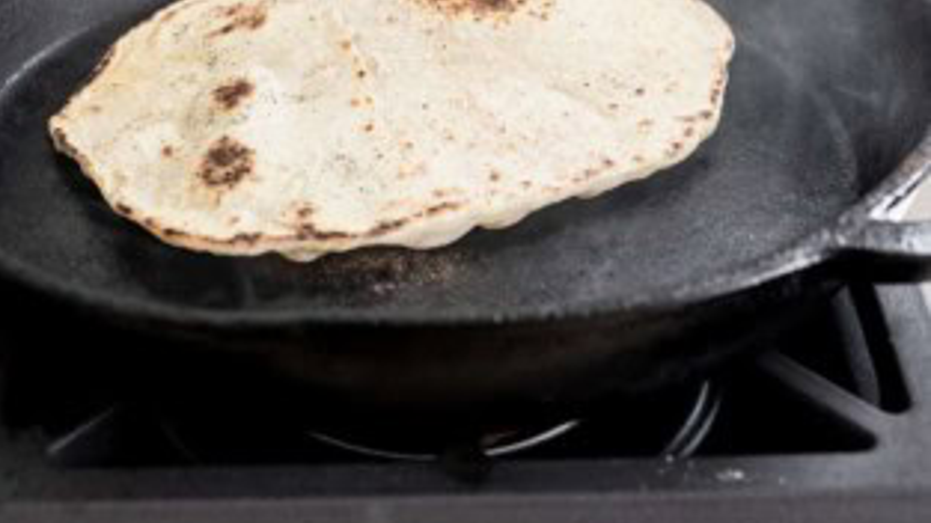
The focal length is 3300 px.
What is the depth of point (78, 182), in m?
1.06
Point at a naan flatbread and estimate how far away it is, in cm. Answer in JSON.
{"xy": [408, 78], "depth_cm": 106.0}
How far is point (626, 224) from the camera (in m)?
1.04
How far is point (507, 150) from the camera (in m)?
1.03
